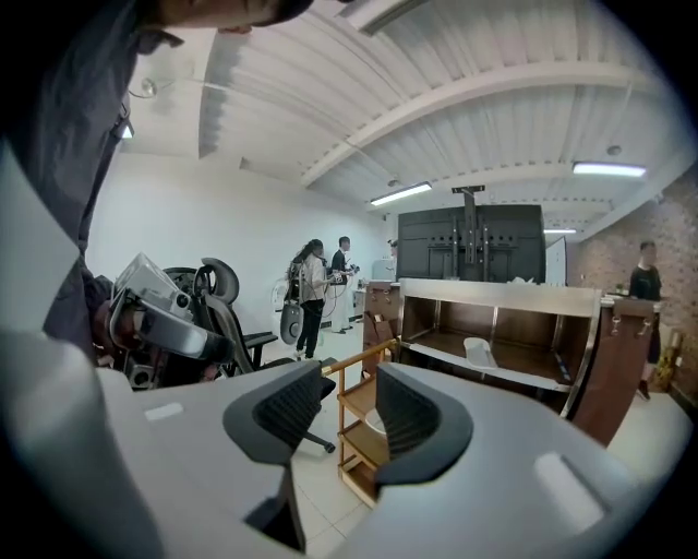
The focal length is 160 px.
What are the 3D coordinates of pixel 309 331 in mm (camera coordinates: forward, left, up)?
(1961, 510, -660)

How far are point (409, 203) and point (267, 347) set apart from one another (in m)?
4.224

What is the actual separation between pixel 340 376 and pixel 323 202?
128.35 inches

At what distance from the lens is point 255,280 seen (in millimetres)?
2324

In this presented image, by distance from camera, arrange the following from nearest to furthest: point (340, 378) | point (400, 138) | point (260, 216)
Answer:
point (340, 378) → point (400, 138) → point (260, 216)

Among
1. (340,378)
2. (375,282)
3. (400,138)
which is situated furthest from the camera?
(400,138)

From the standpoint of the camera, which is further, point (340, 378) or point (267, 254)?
point (267, 254)

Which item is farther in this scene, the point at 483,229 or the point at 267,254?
the point at 267,254

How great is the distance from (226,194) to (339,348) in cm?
285.6

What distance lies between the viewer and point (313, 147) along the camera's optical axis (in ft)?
6.472

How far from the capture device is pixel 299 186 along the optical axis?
2.770 meters

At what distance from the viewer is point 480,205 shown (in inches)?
39.87

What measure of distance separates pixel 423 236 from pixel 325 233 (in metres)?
2.267

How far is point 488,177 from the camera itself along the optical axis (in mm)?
2039

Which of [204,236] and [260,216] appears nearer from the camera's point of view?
[204,236]

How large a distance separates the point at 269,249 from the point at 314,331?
4.876 ft

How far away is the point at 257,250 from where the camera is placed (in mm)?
2336

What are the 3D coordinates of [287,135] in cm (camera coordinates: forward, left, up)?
(167.9, 82.0, 185.5)

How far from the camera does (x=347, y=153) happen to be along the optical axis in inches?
74.52

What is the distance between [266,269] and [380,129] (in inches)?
96.36

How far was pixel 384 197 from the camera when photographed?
2.718 metres

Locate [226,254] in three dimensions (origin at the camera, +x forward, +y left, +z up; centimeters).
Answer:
(201.7, 176.5, 33.1)

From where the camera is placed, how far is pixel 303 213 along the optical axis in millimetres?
2862
